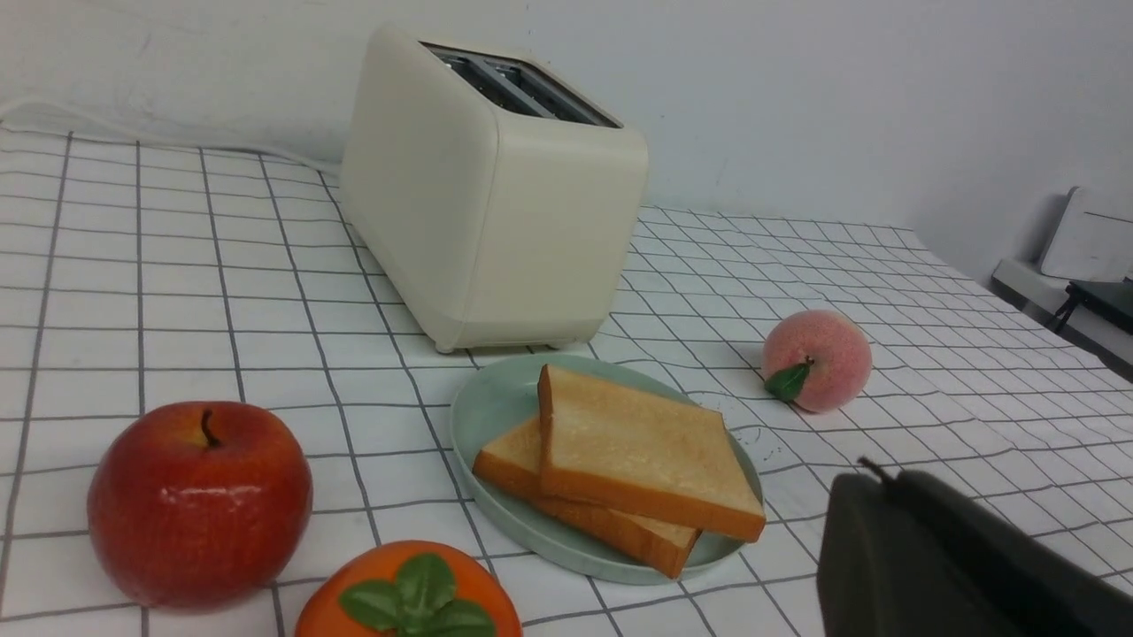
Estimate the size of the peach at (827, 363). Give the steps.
Physical span: about 7.5 cm
Edges: (767, 339), (866, 379)
Span in the image = sqrt((866 - 767)^2 + (379 - 339)^2) = 107 px
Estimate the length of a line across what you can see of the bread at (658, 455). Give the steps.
Physical span: about 11.1 cm
Edges: (540, 429), (745, 475)
Span in the image = sqrt((745 - 540)^2 + (475 - 429)^2) = 210 px
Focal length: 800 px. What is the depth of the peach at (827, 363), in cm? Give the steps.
Distance from the camera = focal length * physical span / span in the image = 800 * 7.5 / 107 = 56.1 cm
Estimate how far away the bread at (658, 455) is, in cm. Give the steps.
Distance from the camera = focal length * physical span / span in the image = 800 * 11.1 / 210 = 42.3 cm
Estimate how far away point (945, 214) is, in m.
1.077
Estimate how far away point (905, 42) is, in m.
0.899
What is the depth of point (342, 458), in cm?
42.0
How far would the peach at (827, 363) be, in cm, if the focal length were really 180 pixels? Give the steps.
Distance from the camera = focal length * physical span / span in the image = 180 * 7.5 / 107 = 12.6 cm
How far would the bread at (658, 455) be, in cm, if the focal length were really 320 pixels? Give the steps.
Distance from the camera = focal length * physical span / span in the image = 320 * 11.1 / 210 = 16.9 cm
